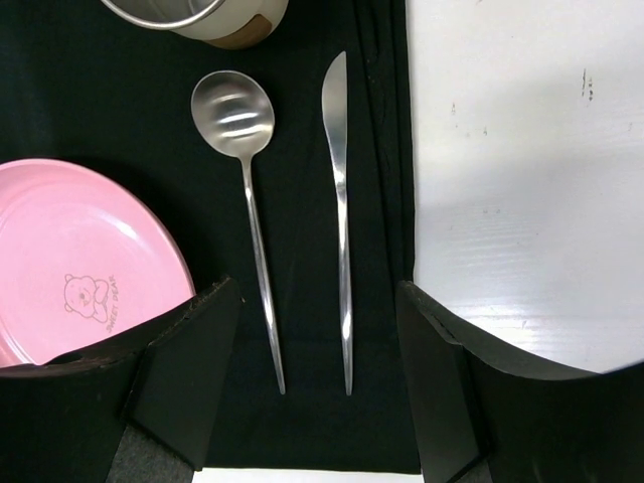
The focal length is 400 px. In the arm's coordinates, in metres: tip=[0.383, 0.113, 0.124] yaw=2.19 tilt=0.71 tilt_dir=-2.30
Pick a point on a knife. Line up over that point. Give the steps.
Knife: at (334, 90)
Spot straight below the gripper: (352, 241)
Error right in the image ≈ -0.012 m
Error up in the image ≈ 0.091 m
Image right, in the arm's axes = (cos(yaw), sin(yaw)) = (cos(2.19), sin(2.19)) = (-0.580, 0.814)
Image up, in the arm's axes = (-sin(yaw), cos(yaw)) = (-0.814, -0.580)
Move = error right · image right + error up · image up = -0.012 · (-0.580, 0.814) + 0.091 · (-0.814, -0.580) = (-0.067, -0.063) m
Goal = tip + move = (0.383, 0.113) + (-0.067, -0.063) = (0.316, 0.050) m
Distance to move = √((-0.067)² + (-0.063)²) = 0.092 m
Already lined up (within 0.02 m)? 0.092 ≥ 0.02, so no
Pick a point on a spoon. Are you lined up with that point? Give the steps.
Spoon: at (233, 115)
Spot straight below the gripper: (352, 241)
Error right in the image ≈ -0.067 m
Error up in the image ≈ 0.075 m
Image right, in the arm's axes = (cos(yaw), sin(yaw)) = (cos(2.19), sin(2.19)) = (-0.580, 0.814)
Image up, in the arm's axes = (-sin(yaw), cos(yaw)) = (-0.814, -0.580)
Move = error right · image right + error up · image up = -0.067 · (-0.580, 0.814) + 0.075 · (-0.814, -0.580) = (-0.022, -0.098) m
Goal = tip + move = (0.383, 0.113) + (-0.022, -0.098) = (0.361, 0.015) m
Distance to move = √((-0.022)² + (-0.098)²) = 0.100 m
Lined up (within 0.02 m)? 0.100 ≥ 0.02, so no
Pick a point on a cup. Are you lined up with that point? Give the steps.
Cup: at (226, 24)
Spot straight below the gripper: (352, 241)
Error right in the image ≈ -0.051 m
Error up in the image ≈ 0.110 m
Image right, in the arm's axes = (cos(yaw), sin(yaw)) = (cos(2.19), sin(2.19)) = (-0.580, 0.814)
Image up, in the arm's axes = (-sin(yaw), cos(yaw)) = (-0.814, -0.580)
Move = error right · image right + error up · image up = -0.051 · (-0.580, 0.814) + 0.110 · (-0.814, -0.580) = (-0.060, -0.105) m
Goal = tip + move = (0.383, 0.113) + (-0.060, -0.105) = (0.323, 0.008) m
Distance to move = √((-0.060)² + (-0.105)²) = 0.121 m
Lined up (within 0.02 m)? 0.121 ≥ 0.02, so no
